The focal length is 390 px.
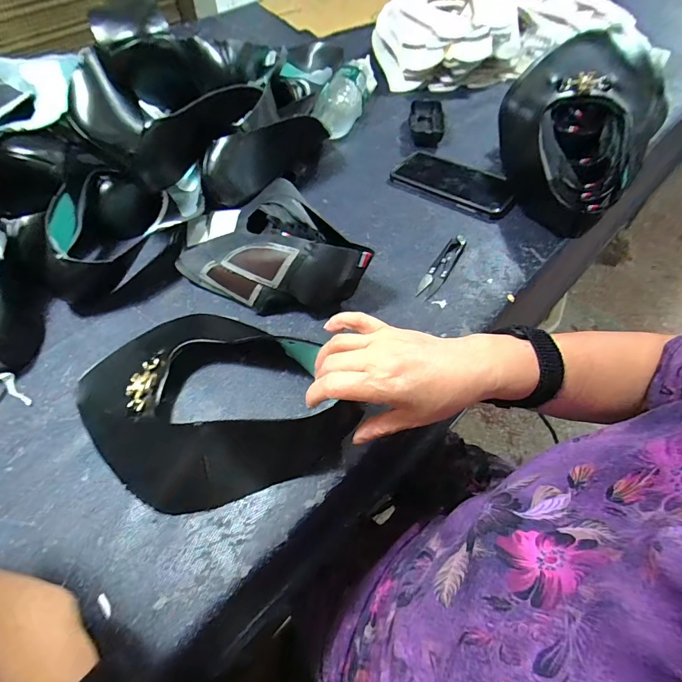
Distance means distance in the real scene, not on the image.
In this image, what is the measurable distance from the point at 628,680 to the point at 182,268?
45.2 centimetres

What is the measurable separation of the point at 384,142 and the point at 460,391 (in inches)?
20.38

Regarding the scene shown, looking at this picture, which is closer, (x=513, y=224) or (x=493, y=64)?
(x=513, y=224)

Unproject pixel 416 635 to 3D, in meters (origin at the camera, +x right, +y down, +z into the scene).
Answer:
(0.038, 0.149, 0.197)

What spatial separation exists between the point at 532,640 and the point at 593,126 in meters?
0.53

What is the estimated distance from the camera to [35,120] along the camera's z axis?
437mm

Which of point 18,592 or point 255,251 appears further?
point 255,251

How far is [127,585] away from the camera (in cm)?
27.3

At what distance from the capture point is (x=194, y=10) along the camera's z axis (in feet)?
6.39

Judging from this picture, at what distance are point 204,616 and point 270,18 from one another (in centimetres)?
119.4

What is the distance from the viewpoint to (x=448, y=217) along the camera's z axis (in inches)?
19.55

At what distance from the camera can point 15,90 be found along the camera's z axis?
48.6 cm

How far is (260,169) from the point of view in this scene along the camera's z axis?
0.49 metres

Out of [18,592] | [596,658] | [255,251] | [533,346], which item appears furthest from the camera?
[255,251]

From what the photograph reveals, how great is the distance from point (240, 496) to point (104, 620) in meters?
0.11

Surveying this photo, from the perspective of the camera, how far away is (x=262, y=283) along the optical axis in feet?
1.27

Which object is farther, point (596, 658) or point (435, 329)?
point (435, 329)

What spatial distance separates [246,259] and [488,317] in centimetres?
25.5

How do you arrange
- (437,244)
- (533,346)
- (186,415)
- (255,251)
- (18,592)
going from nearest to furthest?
(18,592) → (533,346) → (186,415) → (255,251) → (437,244)

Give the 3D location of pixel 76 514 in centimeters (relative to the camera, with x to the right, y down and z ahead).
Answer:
(-20.5, 13.4, 30.2)

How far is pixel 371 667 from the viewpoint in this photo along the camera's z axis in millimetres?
318

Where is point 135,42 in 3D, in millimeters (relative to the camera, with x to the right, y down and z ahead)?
(-205, -297, 389)

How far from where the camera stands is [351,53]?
2.944ft
